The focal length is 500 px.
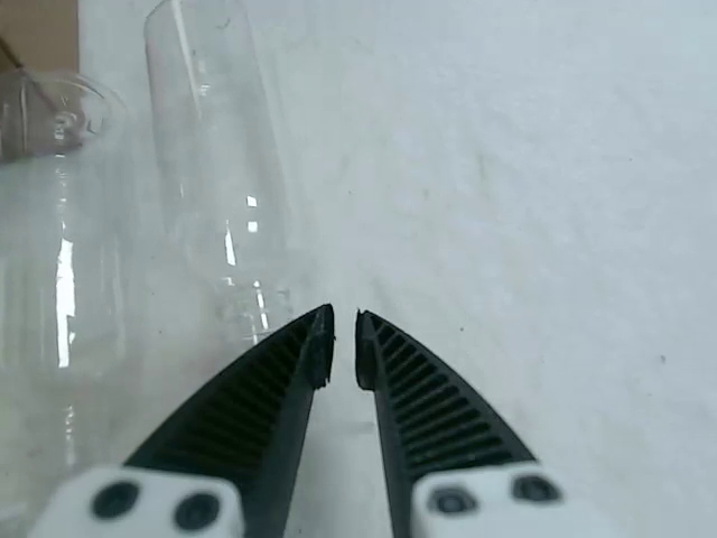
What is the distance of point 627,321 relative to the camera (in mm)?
179

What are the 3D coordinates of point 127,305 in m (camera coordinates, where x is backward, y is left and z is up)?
(-0.174, 0.083, -0.012)

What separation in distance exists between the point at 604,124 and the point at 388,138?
95 mm

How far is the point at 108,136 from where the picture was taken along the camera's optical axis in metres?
0.206

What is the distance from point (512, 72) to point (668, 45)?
0.272 ft

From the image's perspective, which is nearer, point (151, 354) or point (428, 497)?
point (428, 497)

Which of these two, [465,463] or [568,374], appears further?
[568,374]

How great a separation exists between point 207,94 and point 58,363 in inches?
4.85

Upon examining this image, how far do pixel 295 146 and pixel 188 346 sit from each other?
9.2cm

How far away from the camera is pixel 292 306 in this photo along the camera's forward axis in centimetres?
17.6

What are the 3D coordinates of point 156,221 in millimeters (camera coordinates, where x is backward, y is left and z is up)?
(-190, 80, 18)

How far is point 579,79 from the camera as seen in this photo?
0.767ft

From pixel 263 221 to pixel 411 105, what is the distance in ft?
0.280

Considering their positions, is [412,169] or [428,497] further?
[412,169]

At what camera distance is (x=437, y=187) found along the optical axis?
203mm

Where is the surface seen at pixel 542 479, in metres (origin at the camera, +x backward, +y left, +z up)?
(-0.085, -0.029, -0.035)

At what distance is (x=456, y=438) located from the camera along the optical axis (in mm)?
98

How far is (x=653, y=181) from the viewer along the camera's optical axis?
20.8 centimetres

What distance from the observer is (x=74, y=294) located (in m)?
0.176

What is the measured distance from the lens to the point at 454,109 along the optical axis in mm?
222

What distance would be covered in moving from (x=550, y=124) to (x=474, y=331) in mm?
105
